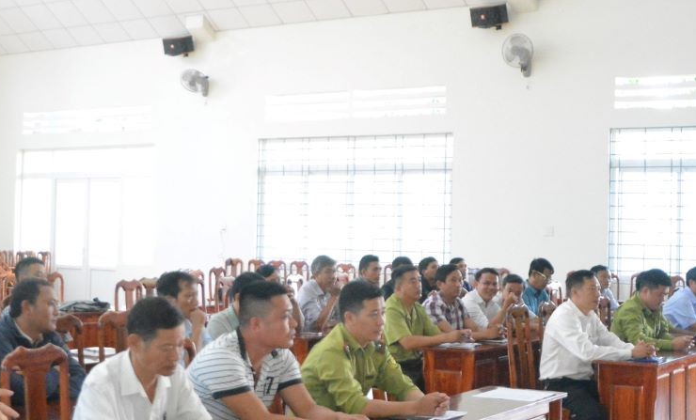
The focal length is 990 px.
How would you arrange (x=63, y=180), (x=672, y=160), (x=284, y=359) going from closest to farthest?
(x=284, y=359) < (x=672, y=160) < (x=63, y=180)

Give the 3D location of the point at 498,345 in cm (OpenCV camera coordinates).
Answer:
(92, 83, 614)

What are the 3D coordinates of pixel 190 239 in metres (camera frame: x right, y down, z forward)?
(-1.98, 0.36, 12.38)

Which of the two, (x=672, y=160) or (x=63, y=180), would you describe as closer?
(x=672, y=160)

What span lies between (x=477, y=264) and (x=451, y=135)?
4.74 ft

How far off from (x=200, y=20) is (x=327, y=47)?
5.33ft

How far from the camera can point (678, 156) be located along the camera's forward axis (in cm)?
1034

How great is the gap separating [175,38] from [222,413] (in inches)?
388

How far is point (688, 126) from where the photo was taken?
10.2 metres

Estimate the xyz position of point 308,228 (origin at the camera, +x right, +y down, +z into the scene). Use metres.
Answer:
(-0.48, 0.22, 11.80)

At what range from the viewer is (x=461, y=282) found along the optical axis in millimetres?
6813

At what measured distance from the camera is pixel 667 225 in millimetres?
10375

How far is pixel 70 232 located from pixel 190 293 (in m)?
9.36

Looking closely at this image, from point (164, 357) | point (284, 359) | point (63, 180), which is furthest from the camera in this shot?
point (63, 180)

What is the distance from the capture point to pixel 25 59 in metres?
13.6

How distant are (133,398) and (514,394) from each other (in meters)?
1.99

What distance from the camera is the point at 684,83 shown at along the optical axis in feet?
33.5

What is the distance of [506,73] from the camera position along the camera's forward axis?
427 inches

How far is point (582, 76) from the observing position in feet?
34.7

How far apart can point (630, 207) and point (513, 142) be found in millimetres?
1367

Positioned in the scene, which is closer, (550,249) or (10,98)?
(550,249)

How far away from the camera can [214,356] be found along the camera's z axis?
298cm
